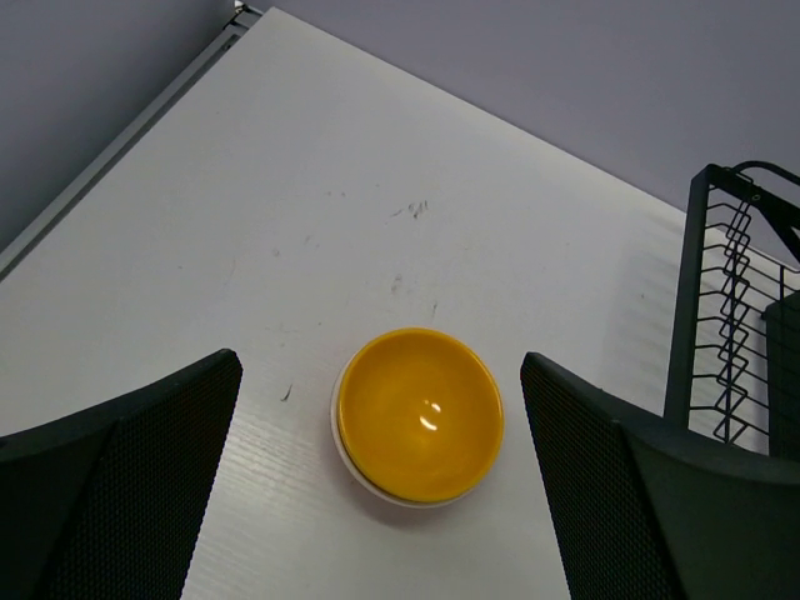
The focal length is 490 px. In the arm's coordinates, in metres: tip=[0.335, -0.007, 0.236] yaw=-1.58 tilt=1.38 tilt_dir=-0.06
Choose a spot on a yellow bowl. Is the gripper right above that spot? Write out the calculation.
Yellow bowl: pixel (418, 399)
Going straight down, the gripper lands at: (305, 474)
Gap right in the picture ≈ 0.070 m
Gap up in the picture ≈ 0.048 m
Picture right, in the arm's axes = (cos(yaw), sin(yaw)) = (cos(-1.58), sin(-1.58)) = (-0.009, -1.000)
Picture up, in the arm's axes = (-sin(yaw), cos(yaw)) = (1.000, -0.009)
Move = gap right × picture right + gap up × picture up = 0.070 × (-0.009, -1.000) + 0.048 × (1.000, -0.009) = (0.047, -0.070) m
Target = tip + move = (0.335, -0.007) + (0.047, -0.070) = (0.382, -0.077) m
Distance to move = √(0.047² + (-0.070)²) = 0.084 m
Lined up (within 0.02 m)? 0.084 ≥ 0.02, so no
